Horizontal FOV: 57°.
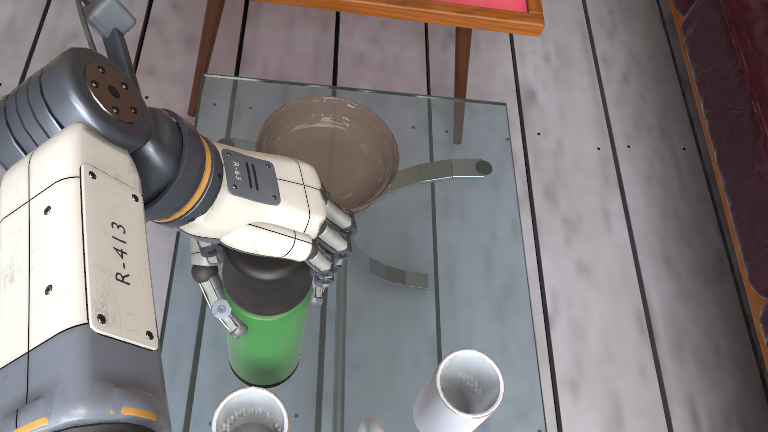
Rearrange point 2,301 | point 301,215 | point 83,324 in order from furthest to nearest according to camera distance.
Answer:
point 301,215, point 2,301, point 83,324

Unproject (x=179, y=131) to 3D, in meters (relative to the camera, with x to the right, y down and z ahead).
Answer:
(-0.114, -0.047, 0.395)

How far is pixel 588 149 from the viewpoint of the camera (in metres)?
1.49

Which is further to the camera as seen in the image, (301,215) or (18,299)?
(301,215)

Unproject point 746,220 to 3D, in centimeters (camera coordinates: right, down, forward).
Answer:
(53.1, 0.7, 103.5)

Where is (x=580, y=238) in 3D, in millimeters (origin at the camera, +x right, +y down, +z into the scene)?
(382, 44, 1372)

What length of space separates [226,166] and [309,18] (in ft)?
3.91

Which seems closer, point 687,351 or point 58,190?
point 58,190

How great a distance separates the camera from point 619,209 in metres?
1.42

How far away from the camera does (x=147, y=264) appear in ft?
1.03

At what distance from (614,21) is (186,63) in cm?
101.1

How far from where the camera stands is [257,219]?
44.5 cm

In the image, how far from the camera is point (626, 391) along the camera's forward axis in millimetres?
1225

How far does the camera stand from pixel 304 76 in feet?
4.82

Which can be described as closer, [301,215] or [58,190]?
[58,190]

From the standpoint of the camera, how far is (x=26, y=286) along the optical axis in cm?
28.4

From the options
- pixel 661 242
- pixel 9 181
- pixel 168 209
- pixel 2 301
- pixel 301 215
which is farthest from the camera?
pixel 661 242

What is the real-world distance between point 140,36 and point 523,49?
2.741ft

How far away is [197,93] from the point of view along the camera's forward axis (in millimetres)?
1321

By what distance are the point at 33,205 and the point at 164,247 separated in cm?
95.1

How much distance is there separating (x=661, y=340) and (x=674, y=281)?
13.3 centimetres

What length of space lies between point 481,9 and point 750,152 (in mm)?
454

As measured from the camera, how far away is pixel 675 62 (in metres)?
1.68
